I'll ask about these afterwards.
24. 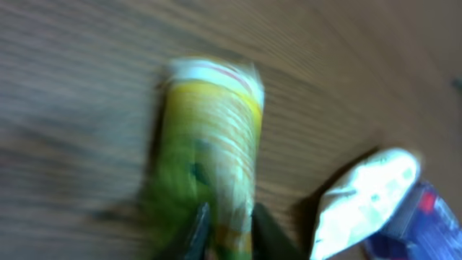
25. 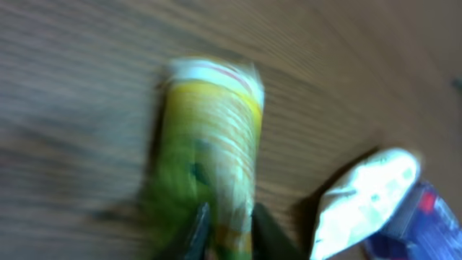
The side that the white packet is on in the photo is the right.
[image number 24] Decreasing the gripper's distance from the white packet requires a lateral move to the right.
